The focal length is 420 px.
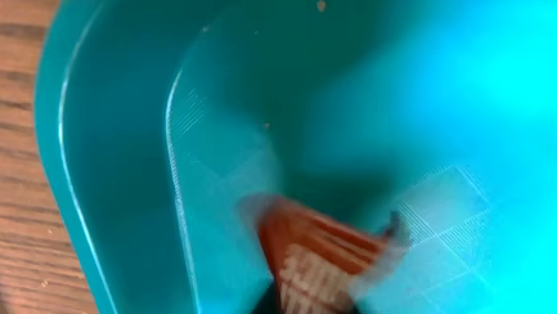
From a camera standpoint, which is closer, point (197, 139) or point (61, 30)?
point (61, 30)

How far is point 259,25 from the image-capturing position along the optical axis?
0.07 m

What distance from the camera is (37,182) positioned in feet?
0.34

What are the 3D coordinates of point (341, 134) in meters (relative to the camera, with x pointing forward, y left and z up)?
(0.074, -0.011, 0.004)

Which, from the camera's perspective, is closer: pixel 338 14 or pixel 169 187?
pixel 338 14

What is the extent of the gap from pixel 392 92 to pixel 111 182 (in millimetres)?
54

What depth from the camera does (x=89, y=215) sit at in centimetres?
8.1

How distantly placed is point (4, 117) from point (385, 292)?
0.09 metres

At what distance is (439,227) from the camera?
8.2cm

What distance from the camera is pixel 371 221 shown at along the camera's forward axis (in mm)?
85

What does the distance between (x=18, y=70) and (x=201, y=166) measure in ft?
0.13

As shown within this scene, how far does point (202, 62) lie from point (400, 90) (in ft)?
0.11

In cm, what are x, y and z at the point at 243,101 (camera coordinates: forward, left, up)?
(7.4, 0.6, 1.0)

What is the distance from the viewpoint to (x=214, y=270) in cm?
10.3

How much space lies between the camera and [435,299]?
9.5 centimetres

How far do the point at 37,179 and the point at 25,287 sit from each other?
4.7 cm

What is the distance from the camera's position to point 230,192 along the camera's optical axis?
87 mm

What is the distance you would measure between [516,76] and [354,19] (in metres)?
0.03

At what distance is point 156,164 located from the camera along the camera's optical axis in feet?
0.27

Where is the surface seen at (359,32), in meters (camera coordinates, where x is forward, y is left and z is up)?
(0.064, -0.013, 0.019)

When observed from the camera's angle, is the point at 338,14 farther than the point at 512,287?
No
